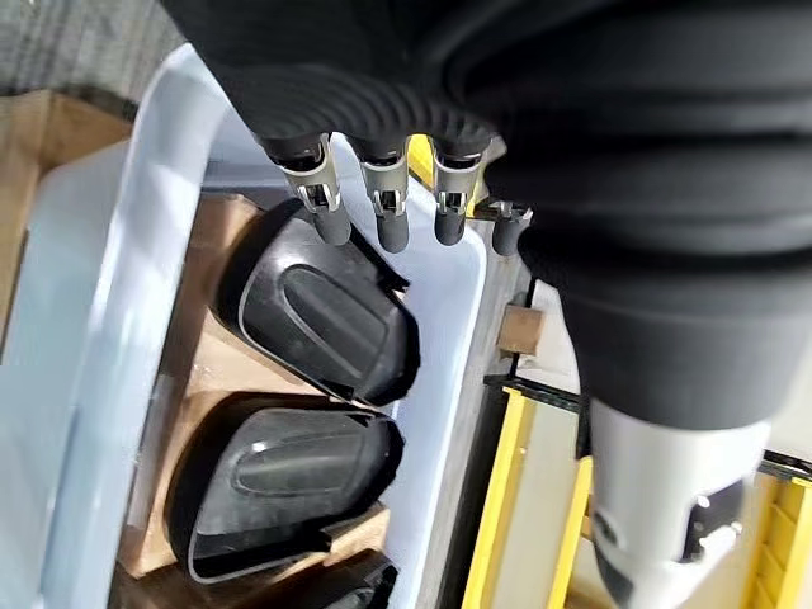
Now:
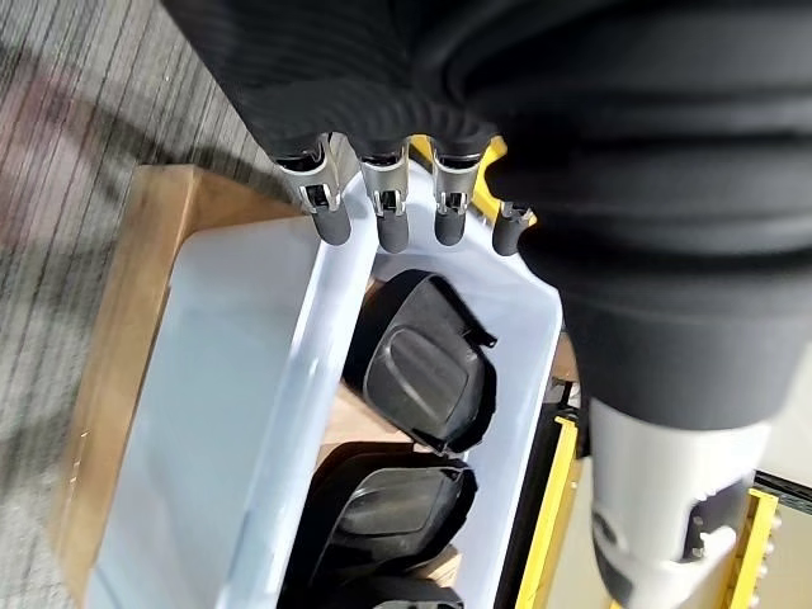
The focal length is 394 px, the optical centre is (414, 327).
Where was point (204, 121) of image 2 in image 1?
[81, 54]
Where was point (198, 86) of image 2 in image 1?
[71, 14]
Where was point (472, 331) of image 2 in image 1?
[384, 277]
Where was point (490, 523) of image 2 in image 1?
[419, 478]
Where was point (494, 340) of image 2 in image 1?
[406, 284]
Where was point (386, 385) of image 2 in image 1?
[284, 331]
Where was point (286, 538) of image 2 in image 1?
[120, 482]
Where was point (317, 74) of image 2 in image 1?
on the gripper
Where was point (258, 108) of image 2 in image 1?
on the gripper
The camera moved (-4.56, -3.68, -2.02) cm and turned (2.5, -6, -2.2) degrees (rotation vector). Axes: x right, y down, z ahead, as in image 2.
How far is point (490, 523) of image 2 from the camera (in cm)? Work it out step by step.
Same point in image 1: (419, 478)
Lens distortion: small
Corrected for the turn = (419, 478) rotated by (-2.5, 6, 2.2) degrees = (455, 500)
Shift in x = 455 - 490 = -35 px
Pixels from centre = 455 - 414 = 41 px
Depth = (focal length * move right - pixels from centre * move ahead) / shift = (394 * (-4.56) - 41 * (-2.02)) / (-35) = (-1796.64 - (-82.82)) / (-35) = -1713.82 / (-35) = 49.0 cm
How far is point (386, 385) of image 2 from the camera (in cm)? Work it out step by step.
Same point in image 1: (284, 331)
Lens distortion: small
Corrected for the turn = (284, 331) rotated by (-2.5, 6, 2.2) degrees = (328, 344)
Shift in x = 328 - 386 = -58 px
Pixels from centre = 328 - 414 = -86 px
Depth = (focal length * move right - pixels from centre * move ahead) / shift = (394 * (-4.56) - (-86) * (-2.02)) / (-58) = (-1796.64 - 173.72) / (-58) = -1970.36 / (-58) = 34.0 cm
